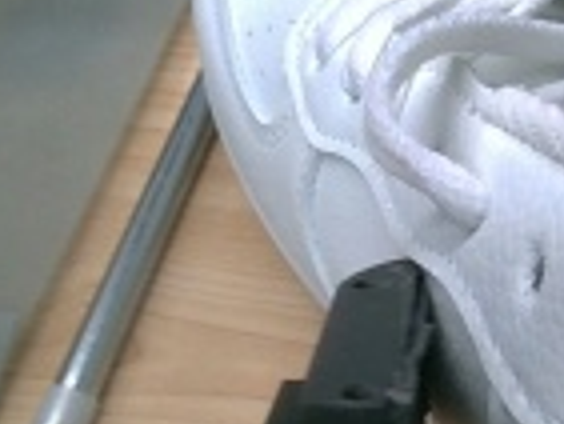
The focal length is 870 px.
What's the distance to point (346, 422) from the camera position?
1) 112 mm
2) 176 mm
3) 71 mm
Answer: 3
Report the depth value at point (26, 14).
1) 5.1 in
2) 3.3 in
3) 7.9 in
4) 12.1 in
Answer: 4
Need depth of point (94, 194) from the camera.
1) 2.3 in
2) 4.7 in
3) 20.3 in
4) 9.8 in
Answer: 4
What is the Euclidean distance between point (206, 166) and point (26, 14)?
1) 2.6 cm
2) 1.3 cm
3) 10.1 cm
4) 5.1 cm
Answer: 3
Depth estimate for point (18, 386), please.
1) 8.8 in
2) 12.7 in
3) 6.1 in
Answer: 1
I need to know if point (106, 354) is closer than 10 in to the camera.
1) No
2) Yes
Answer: 2
